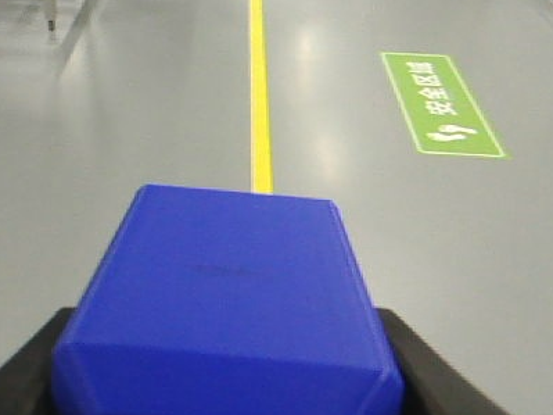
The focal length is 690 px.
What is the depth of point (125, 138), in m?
2.09
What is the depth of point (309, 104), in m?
2.34
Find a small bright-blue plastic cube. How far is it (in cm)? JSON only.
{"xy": [226, 372], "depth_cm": 9.0}
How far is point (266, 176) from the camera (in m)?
1.96
